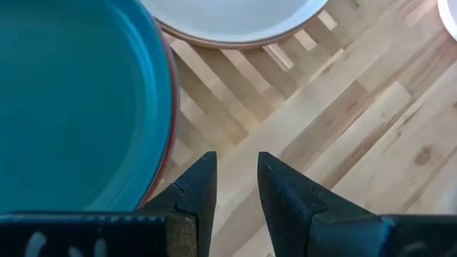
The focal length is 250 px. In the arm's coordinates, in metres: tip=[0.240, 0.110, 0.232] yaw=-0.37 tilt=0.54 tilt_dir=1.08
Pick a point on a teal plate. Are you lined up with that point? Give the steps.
Teal plate: at (72, 97)
Spot straight below the gripper: (213, 166)
Error right in the image ≈ -0.095 m
Error up in the image ≈ 0.040 m
Image right, in the arm's axes = (cos(yaw), sin(yaw)) = (cos(-0.37), sin(-0.37)) = (0.932, -0.362)
Image up, in the arm's axes = (-sin(yaw), cos(yaw)) = (0.362, 0.932)
Move = error right × image right + error up × image up = -0.095 × (0.932, -0.362) + 0.040 × (0.362, 0.932) = (-0.074, 0.072) m
Target = tip + move = (0.240, 0.110) + (-0.074, 0.072) = (0.166, 0.182) m
Distance to move = √((-0.074)² + 0.072²) = 0.103 m
Lined up (within 0.02 m)? 0.103 ≥ 0.02, so no
